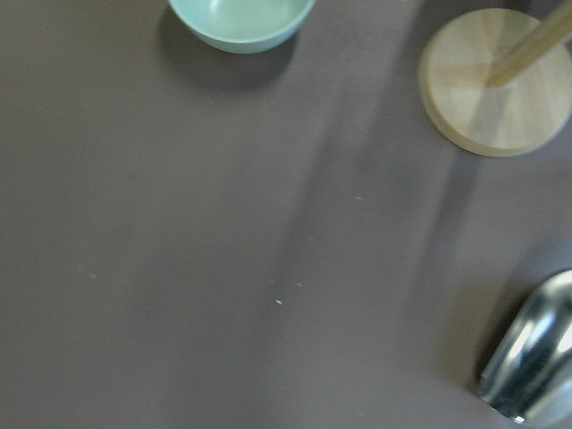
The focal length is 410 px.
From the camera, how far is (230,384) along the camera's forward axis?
14.03 inches

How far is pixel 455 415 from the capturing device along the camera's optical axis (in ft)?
1.173

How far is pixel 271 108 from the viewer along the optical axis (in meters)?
0.396

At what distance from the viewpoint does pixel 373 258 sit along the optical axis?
37.7cm

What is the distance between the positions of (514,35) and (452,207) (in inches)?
7.01

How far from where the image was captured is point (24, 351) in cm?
35.4

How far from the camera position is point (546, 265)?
380 millimetres

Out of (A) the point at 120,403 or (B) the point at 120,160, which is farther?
(B) the point at 120,160

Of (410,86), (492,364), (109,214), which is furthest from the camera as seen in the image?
(410,86)

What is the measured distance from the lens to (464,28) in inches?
15.64

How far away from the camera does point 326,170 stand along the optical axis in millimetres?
388

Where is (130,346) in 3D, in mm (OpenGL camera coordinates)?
(-136, -115, -358)

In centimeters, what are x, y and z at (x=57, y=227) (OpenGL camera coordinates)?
(-20.7, -1.3, -37.2)

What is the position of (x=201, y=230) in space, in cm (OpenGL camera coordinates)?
(-7.8, -1.5, -37.6)

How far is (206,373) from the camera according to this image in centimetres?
35.7

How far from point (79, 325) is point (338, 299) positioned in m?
0.227

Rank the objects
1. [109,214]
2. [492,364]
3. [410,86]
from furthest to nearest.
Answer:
[410,86] > [109,214] > [492,364]

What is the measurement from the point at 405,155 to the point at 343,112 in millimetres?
72

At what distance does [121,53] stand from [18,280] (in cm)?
23.0

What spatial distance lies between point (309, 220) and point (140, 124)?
0.599ft

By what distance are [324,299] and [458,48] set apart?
0.269 metres

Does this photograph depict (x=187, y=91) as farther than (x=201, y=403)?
Yes

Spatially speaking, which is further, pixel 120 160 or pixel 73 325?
pixel 120 160
